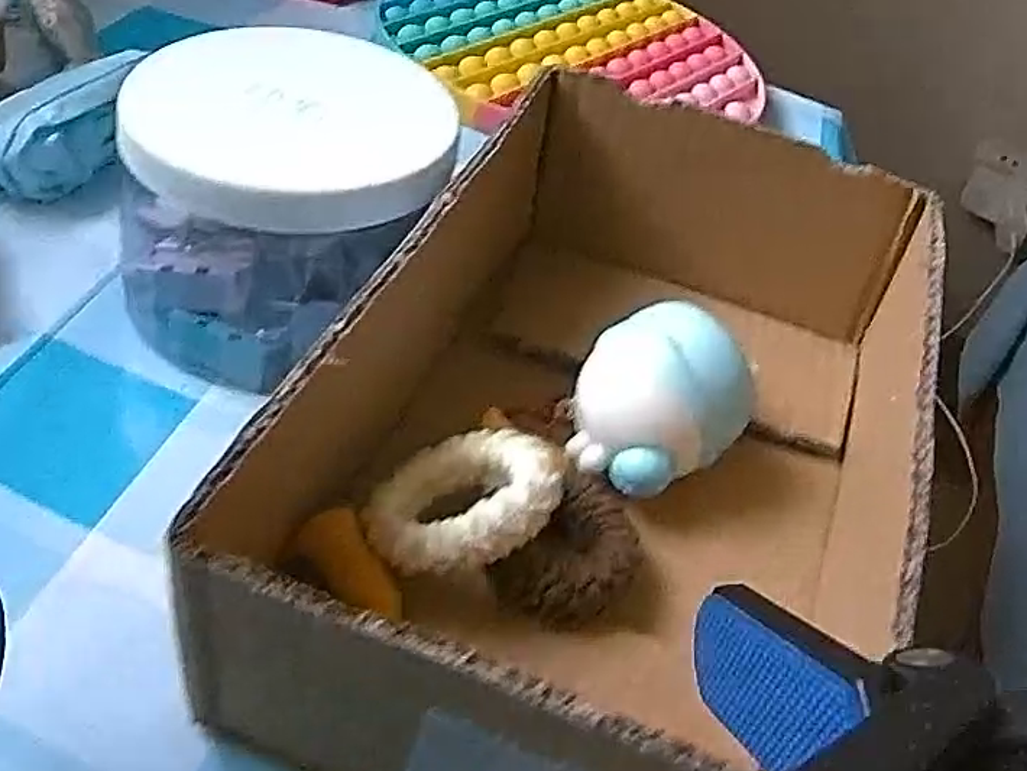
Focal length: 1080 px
Prompt: Which direction in the image, down or up, should the cardboard box near (x=522, y=747) be moved toward the cream hair scrunchie?
Response: up

Prompt: In comparison to the cream hair scrunchie, how is the cardboard box near (x=522, y=747) placed relative to the camera: closer or farther?
Response: closer

Prompt: Is the cream hair scrunchie too wide to go between the gripper's fingers at their full opening of 4 inches? Yes or no?
Response: no

